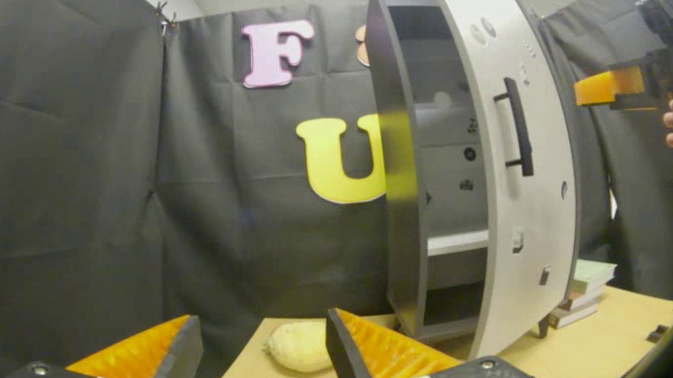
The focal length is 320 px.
In this picture, how far from the camera is the spot at pixel x=410, y=26? In centimeters, please. Reply in plain English. From the lens, the spot at pixel x=410, y=26 is about 76.6 centimeters away.
Given 55 centimeters, is the spot at pixel x=157, y=182 nearer the camera than that? True or false? False
Order the spot at pixel x=9, y=122 and the spot at pixel x=317, y=308 by distance to the camera: which is closest? Reply in plain English. Comparing the spot at pixel x=9, y=122 and the spot at pixel x=317, y=308, the smaller distance from the camera belongs to the spot at pixel x=9, y=122.
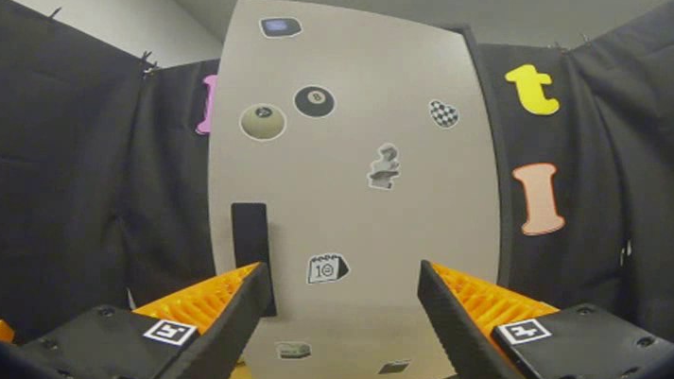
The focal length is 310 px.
In this picture, how far from the camera is the spot at pixel x=503, y=355? In centimeters, please. Reply in plain English. From the lens, the spot at pixel x=503, y=355 is about 6.9 centimeters away.
Given 47 centimeters, is the spot at pixel x=408, y=191 nearer the camera than that? True or false? True
Order the spot at pixel x=340, y=209 and the spot at pixel x=125, y=335 by distance to the camera: which is closest? Reply in plain English. Comparing the spot at pixel x=340, y=209 and the spot at pixel x=125, y=335, the smaller distance from the camera belongs to the spot at pixel x=125, y=335.
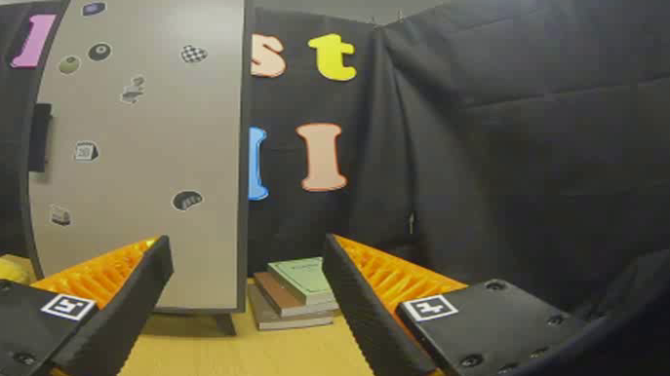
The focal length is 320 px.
In this picture, how far from the camera is the spot at pixel x=339, y=123? In centimeters, please. Reply in plain English. From the lens, the spot at pixel x=339, y=123 is about 117.4 centimeters away.
Given 75 centimeters, is the spot at pixel x=59, y=241 nearer the camera than that? True or false? True
Order the spot at pixel x=243, y=66 and the spot at pixel x=431, y=202 by distance to the camera: which is closest? Reply in plain English. Comparing the spot at pixel x=243, y=66 and the spot at pixel x=431, y=202, the smaller distance from the camera belongs to the spot at pixel x=243, y=66.
